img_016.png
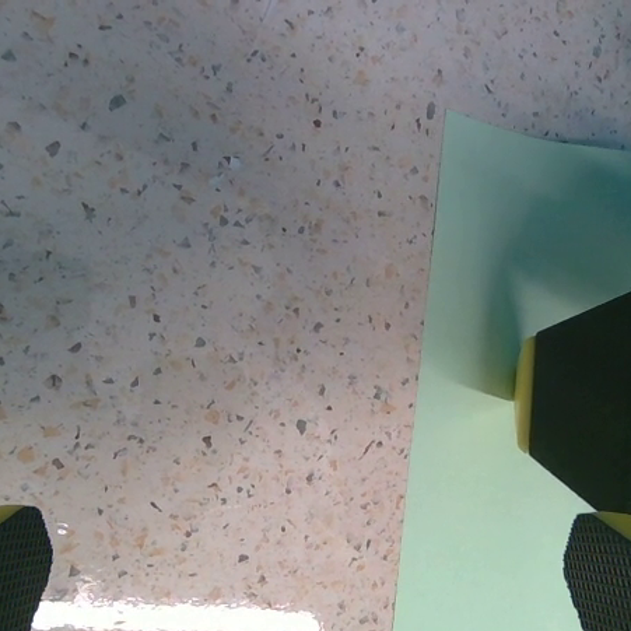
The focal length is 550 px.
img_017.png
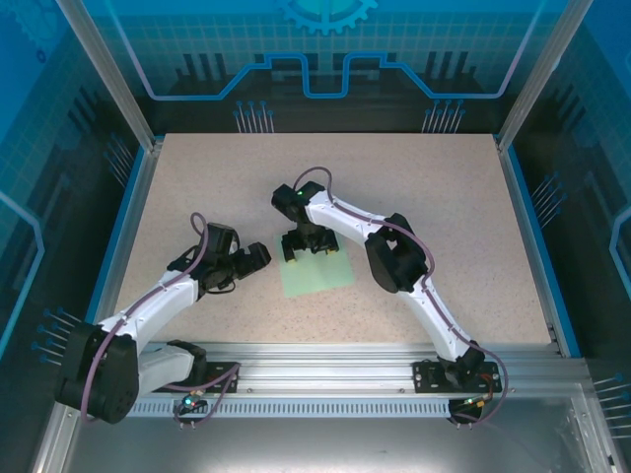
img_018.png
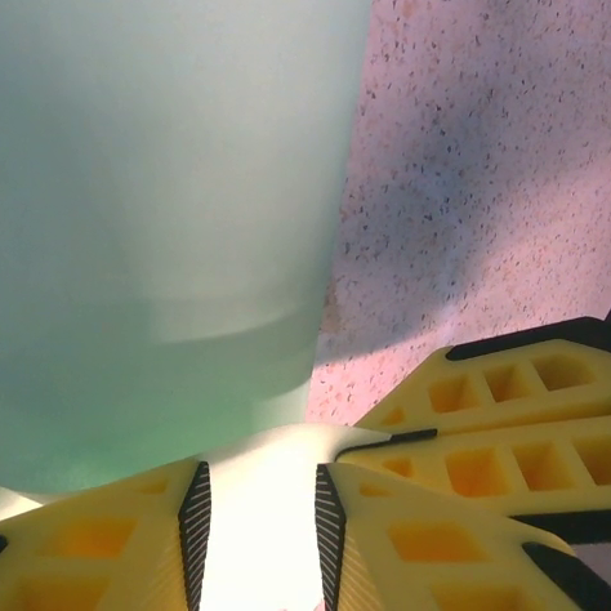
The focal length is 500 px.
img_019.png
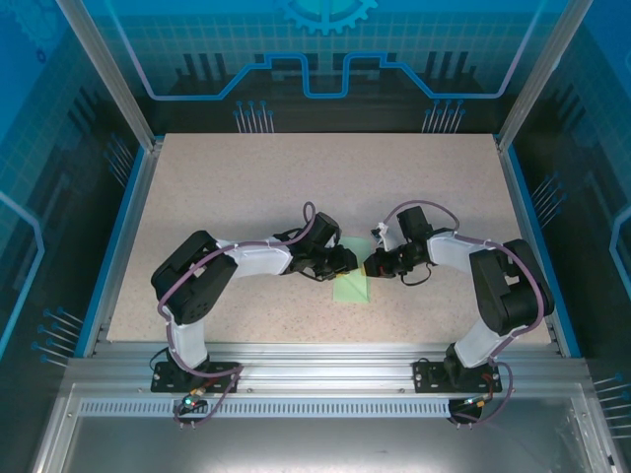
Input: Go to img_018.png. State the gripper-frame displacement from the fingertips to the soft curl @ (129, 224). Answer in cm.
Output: Left: 2.6 cm, up: 4.3 cm and forward: 2.3 cm
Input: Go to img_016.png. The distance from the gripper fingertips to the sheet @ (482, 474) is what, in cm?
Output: Approximately 11.7 cm
